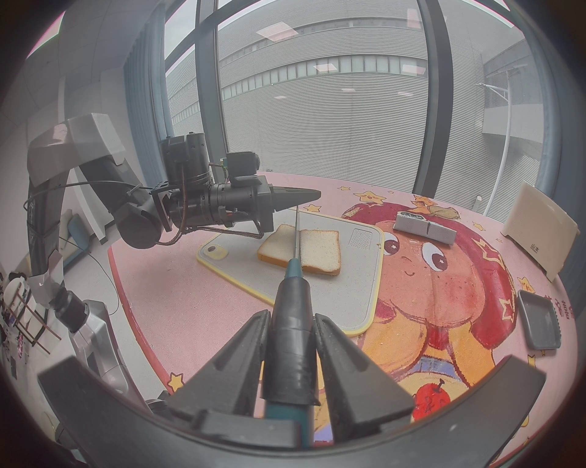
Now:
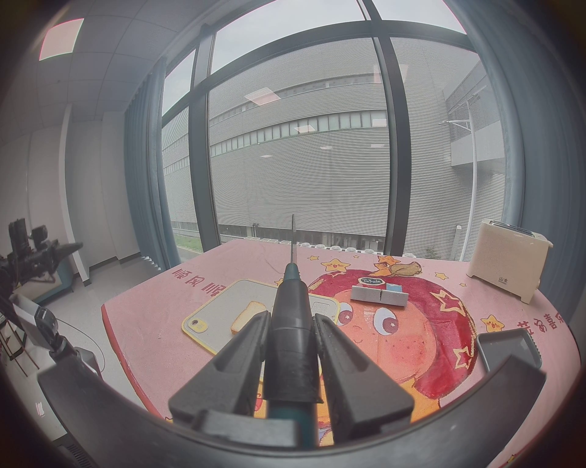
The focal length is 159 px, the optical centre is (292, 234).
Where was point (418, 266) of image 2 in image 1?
[455, 212]
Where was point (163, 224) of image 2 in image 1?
hidden
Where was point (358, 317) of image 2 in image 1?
[405, 248]
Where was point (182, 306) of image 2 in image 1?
[197, 234]
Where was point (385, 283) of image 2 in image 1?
[426, 220]
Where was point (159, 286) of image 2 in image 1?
hidden
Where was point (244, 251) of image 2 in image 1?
hidden
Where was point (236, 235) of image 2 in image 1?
hidden
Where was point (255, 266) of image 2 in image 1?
hidden
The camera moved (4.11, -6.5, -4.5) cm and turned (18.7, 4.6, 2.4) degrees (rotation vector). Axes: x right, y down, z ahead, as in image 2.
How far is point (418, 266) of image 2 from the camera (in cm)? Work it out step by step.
Match in image 1: (455, 212)
Lens distortion: too large to triangulate
Depth by eye ≈ 39.3 cm
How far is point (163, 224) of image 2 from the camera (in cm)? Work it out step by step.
Match in image 1: hidden, so can't triangulate
Depth by eye ≈ 145.0 cm
